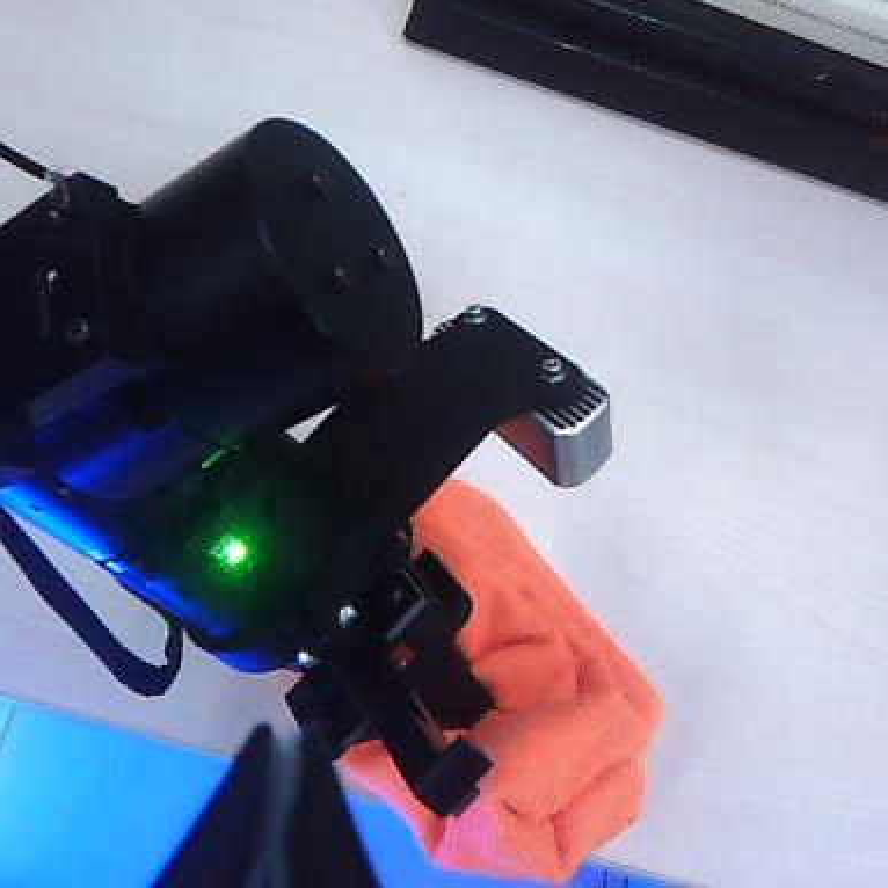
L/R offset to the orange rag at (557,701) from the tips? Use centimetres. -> right by 6.1cm
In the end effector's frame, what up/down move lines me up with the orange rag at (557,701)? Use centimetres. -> down by 19.5cm
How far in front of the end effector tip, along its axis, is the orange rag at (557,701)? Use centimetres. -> 16.4cm
